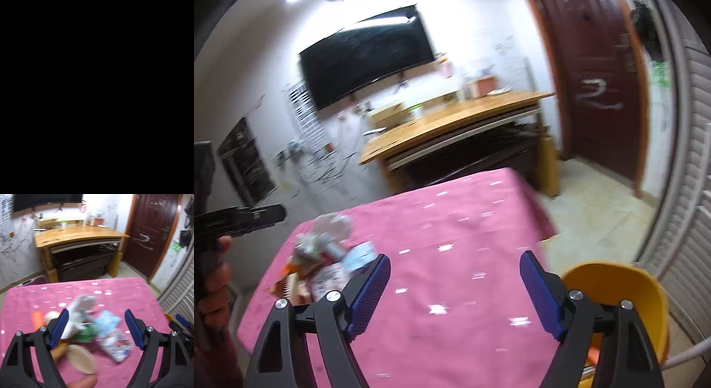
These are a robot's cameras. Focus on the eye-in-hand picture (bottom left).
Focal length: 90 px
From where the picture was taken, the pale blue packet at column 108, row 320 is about 22.5 cm away.
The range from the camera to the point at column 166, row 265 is 113.8 cm.
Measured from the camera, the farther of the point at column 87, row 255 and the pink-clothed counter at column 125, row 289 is the point at column 87, row 255.
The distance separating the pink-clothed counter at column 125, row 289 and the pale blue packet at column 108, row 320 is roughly 14.8 cm.
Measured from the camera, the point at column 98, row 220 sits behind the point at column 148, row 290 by 79.5 cm.
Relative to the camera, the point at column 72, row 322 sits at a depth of 15.6 cm.
